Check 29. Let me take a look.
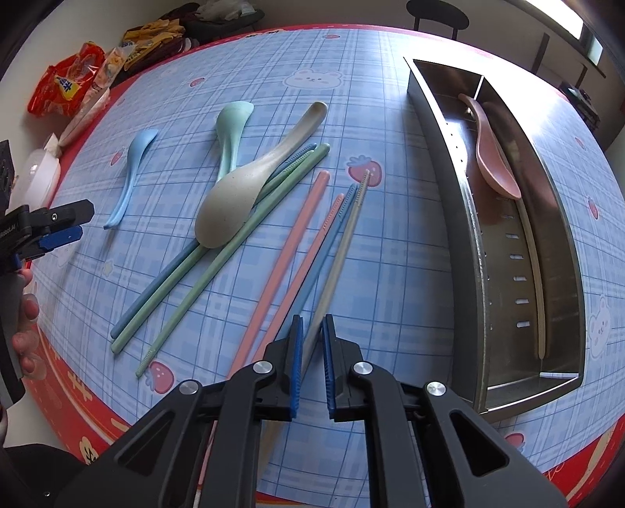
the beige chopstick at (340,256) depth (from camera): 143 mm.
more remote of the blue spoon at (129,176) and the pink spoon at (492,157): The blue spoon.
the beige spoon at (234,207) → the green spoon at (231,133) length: 84 mm.
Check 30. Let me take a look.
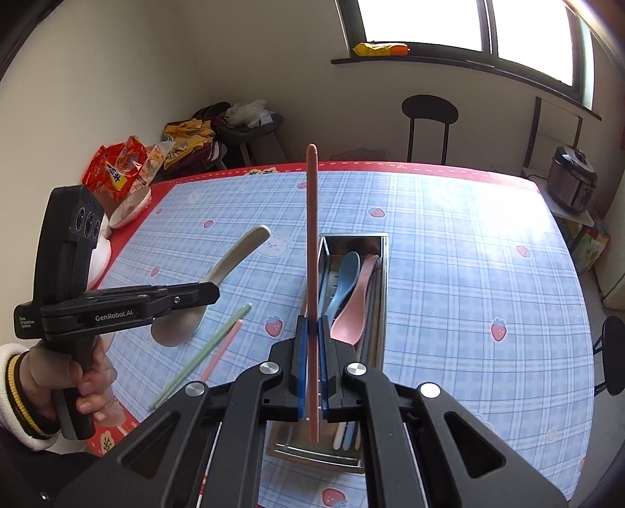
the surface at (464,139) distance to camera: 923 mm.
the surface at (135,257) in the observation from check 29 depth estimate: 166 mm.
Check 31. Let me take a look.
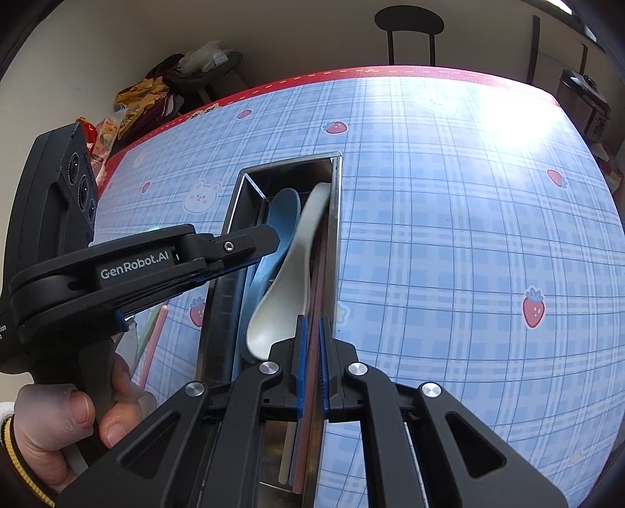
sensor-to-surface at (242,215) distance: 200 mm.
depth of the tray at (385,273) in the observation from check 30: 275 mm.
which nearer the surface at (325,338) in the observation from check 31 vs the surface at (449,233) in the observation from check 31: The surface at (325,338) in the observation from check 31.
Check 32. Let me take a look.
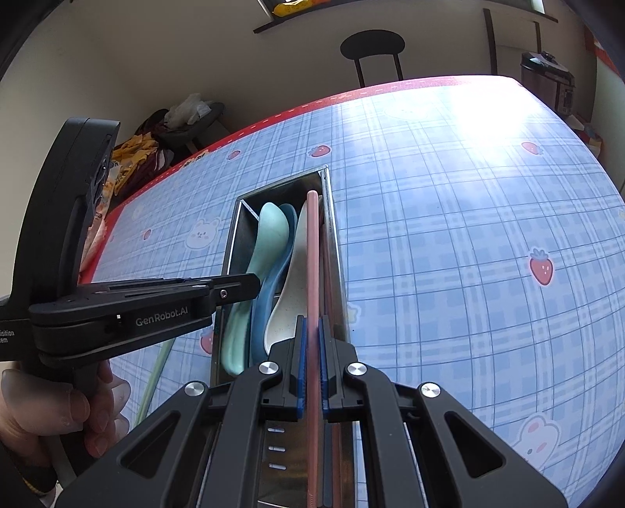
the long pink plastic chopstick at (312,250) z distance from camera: 142 mm.
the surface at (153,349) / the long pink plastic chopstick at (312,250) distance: 245 mm.
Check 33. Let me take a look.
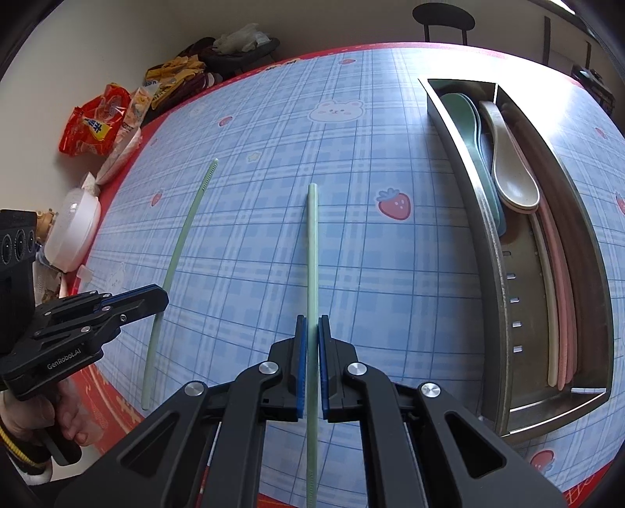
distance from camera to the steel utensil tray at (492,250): 94 mm.
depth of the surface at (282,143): 240 mm.
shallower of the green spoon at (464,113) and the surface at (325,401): The surface at (325,401).
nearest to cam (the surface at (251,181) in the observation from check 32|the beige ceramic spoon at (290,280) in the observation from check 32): The beige ceramic spoon at (290,280) in the observation from check 32.
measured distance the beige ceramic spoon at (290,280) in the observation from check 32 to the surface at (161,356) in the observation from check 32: 188 mm.
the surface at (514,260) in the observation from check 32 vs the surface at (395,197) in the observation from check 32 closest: The surface at (514,260) in the observation from check 32.
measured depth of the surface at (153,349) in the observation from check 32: 236 mm.
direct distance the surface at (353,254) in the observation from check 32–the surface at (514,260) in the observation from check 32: 134 mm.
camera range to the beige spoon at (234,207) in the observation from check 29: 145 mm.
